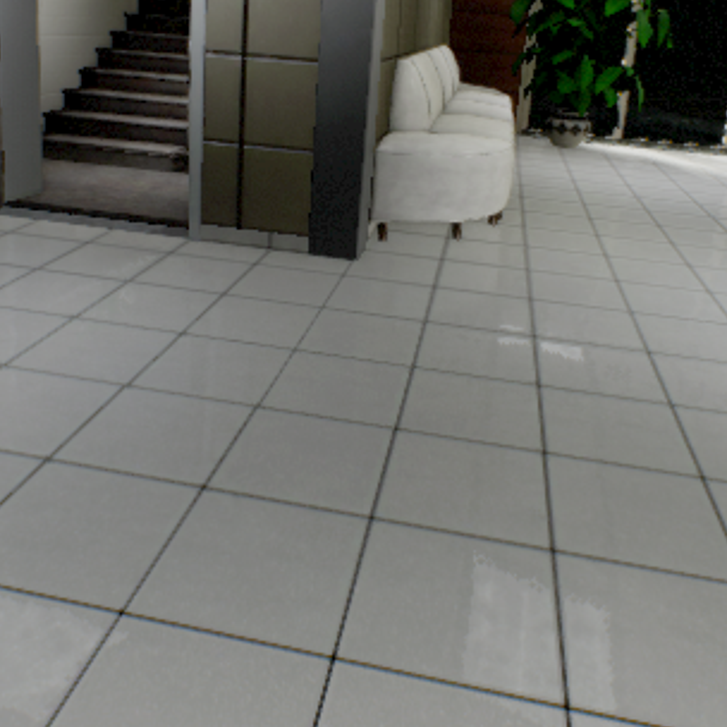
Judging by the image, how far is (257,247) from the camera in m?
4.47

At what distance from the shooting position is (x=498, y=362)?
3287 mm

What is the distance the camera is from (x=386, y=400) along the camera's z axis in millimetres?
2917

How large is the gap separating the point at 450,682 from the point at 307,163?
9.97ft

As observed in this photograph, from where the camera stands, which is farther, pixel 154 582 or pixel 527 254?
pixel 527 254

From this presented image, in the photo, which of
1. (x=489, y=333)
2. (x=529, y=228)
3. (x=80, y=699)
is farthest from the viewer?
(x=529, y=228)

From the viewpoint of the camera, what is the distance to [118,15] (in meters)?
7.27

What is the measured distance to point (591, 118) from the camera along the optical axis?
971 centimetres

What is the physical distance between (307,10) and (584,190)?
364 centimetres

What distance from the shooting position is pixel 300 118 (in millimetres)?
4111

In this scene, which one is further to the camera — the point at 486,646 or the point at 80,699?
the point at 486,646

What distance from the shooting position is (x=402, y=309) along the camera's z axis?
3.75m

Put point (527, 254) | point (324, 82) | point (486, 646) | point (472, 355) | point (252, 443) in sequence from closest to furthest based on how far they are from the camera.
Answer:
1. point (486, 646)
2. point (252, 443)
3. point (472, 355)
4. point (324, 82)
5. point (527, 254)

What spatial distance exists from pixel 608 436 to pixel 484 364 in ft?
2.06

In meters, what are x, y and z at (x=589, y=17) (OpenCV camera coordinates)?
(2.67, -4.05, 8.38)

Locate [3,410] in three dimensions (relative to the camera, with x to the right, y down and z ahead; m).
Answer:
(-1.21, 0.14, 2.66)

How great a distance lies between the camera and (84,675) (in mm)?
1758

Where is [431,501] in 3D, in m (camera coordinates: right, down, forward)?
(0.20, 0.38, 2.39)

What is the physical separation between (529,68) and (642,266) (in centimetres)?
590

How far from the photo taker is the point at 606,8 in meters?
7.86

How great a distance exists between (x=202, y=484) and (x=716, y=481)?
1623 mm

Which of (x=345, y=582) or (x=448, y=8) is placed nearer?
(x=345, y=582)

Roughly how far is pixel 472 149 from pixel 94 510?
10.9 feet
